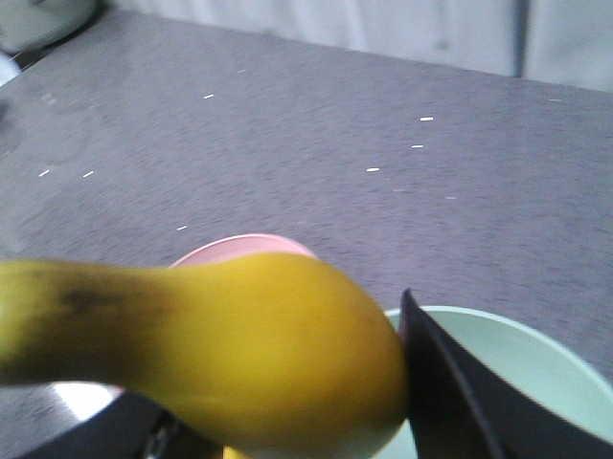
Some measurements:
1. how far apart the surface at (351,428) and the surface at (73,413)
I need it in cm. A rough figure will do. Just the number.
41
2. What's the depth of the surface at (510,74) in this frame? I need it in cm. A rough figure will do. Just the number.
54
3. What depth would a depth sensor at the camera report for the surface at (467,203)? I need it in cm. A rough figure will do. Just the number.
43
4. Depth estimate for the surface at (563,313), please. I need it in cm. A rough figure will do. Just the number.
34
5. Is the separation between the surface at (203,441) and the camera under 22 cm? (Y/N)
Y
